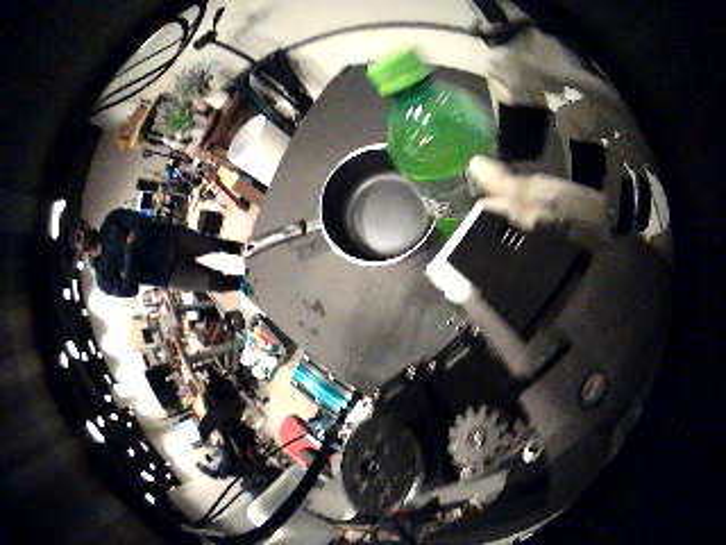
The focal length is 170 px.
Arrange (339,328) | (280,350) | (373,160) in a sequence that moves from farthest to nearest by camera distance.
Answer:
(280,350), (339,328), (373,160)

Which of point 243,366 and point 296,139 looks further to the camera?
point 243,366

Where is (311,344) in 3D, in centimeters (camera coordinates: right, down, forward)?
(-12.9, 19.1, 40.8)

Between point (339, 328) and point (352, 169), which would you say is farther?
point (339, 328)

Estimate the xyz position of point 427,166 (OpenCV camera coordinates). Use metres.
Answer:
(0.045, -0.071, 0.106)

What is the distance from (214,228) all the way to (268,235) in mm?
2677

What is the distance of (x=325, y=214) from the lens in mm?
304

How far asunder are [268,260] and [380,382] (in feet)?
1.42

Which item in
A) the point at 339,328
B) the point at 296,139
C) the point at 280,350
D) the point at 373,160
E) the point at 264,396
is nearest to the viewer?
the point at 373,160

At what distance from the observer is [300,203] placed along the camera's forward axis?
42.2 centimetres

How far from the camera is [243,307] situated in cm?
191.8

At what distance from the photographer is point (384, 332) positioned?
0.34 metres

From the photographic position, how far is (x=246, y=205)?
1824 millimetres

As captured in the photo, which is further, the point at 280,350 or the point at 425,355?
the point at 280,350

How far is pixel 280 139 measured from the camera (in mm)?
723

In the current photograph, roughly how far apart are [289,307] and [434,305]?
0.35 metres

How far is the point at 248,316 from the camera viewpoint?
1886 millimetres

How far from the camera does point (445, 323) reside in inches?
11.68

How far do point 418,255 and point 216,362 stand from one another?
147.21 inches

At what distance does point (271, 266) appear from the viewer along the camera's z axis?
45.9cm

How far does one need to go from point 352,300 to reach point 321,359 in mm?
183

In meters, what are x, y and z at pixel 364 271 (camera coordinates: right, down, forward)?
(0.002, 0.006, 0.357)

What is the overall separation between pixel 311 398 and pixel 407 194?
28.14 inches
